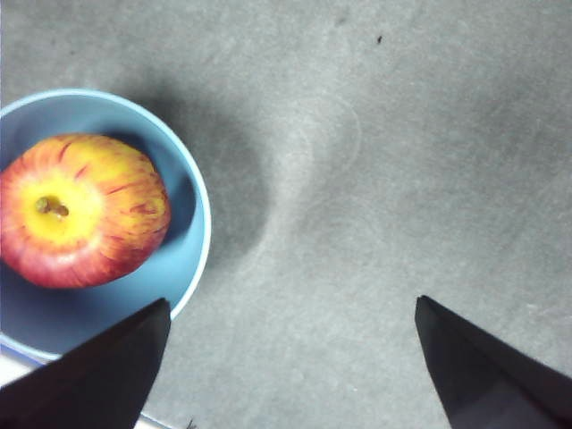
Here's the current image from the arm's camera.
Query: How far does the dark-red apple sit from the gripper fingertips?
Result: I estimate 10.7 centimeters.
